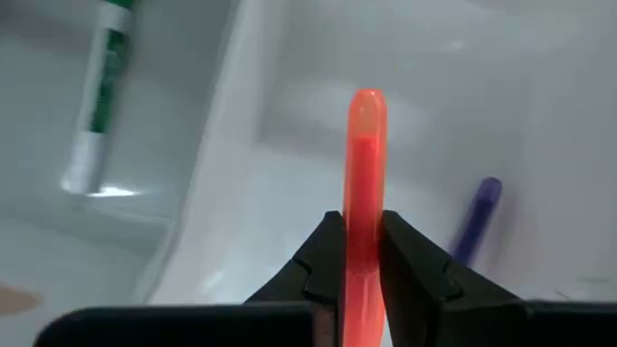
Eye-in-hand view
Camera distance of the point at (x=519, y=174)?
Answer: about 16.9 cm
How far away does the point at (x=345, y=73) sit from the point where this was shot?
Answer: about 17.6 cm
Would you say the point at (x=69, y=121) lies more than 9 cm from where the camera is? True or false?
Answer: true
